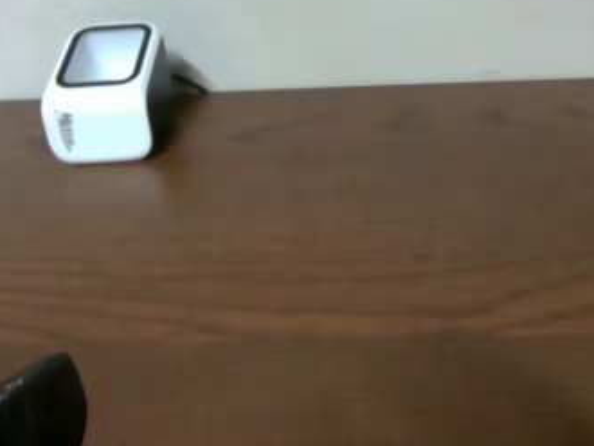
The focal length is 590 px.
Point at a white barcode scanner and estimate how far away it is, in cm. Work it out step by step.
Position in the image: (108, 89)
Edge pixels: (44, 92), (170, 92)
Span in the image = 170 - 44 = 126 px
Actual span ≈ 10.2 cm
Depth = focal length · actual span / span in the image = 590 · 10.2 / 126 = 47.8 cm
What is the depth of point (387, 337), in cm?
31.5
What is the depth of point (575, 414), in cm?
26.8
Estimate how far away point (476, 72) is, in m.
0.60
